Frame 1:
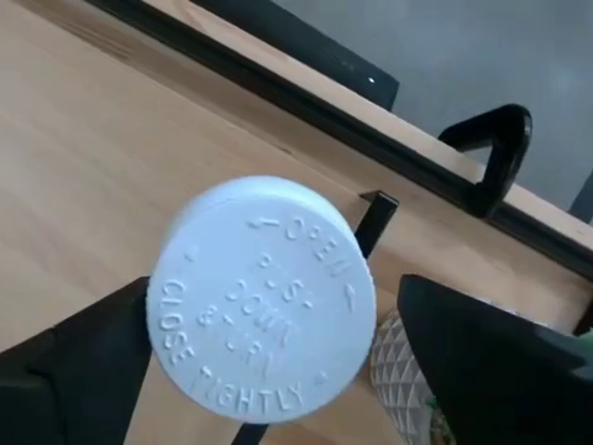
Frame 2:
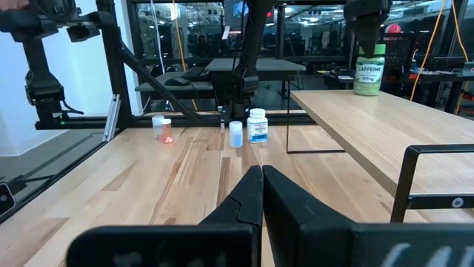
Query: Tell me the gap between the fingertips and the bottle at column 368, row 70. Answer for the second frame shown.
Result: 42.9 cm
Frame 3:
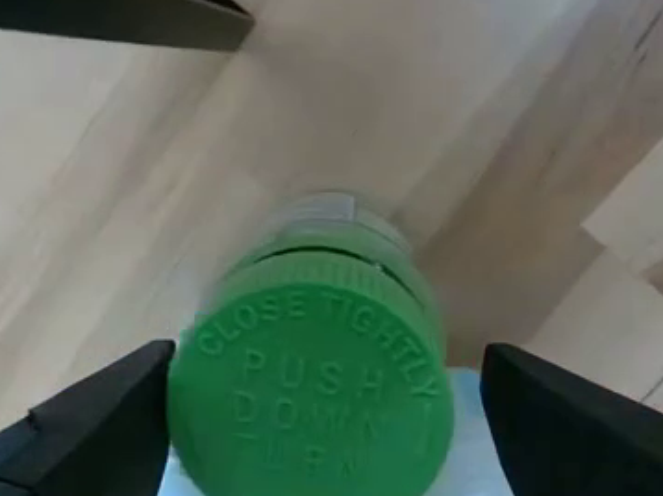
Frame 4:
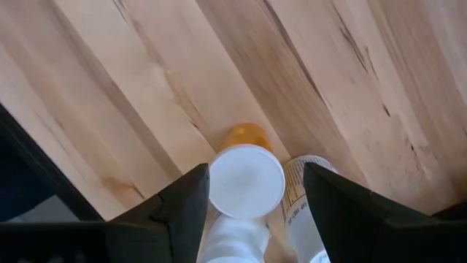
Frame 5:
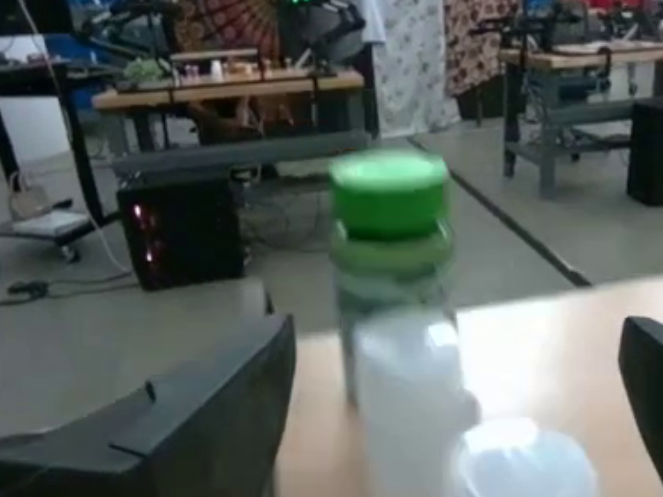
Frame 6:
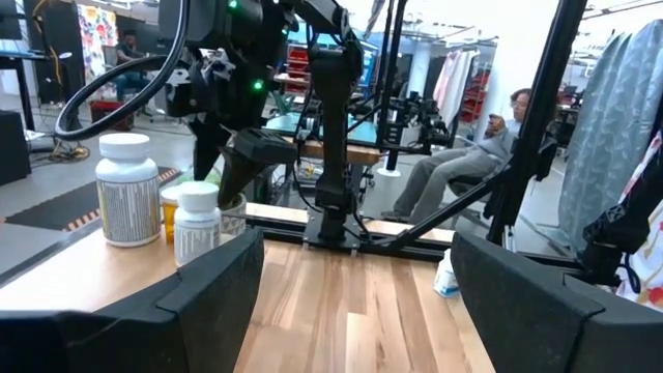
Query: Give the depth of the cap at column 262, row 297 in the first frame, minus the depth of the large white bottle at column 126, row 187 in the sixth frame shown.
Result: -29.4 cm
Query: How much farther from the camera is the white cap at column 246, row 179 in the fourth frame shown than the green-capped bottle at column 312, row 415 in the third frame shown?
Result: 3.5 cm
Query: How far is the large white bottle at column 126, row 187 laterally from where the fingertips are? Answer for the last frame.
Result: left: 25.1 cm
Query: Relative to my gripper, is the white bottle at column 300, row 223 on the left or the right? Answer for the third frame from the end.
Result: right
